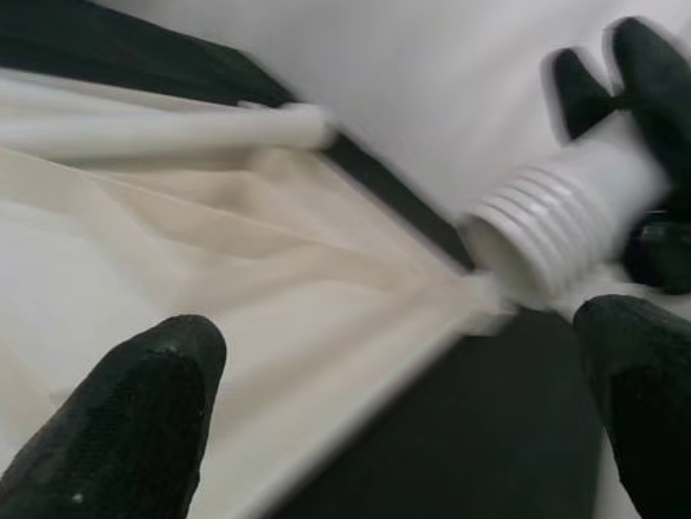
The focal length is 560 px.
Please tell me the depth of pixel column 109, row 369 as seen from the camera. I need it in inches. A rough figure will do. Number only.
3
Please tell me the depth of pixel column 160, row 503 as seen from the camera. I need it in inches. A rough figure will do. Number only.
3
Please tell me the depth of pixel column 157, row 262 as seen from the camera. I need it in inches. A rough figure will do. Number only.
15
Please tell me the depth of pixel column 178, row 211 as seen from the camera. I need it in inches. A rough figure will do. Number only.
17
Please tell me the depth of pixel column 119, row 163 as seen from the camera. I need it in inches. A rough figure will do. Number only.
17
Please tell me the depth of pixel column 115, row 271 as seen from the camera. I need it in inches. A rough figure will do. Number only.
14
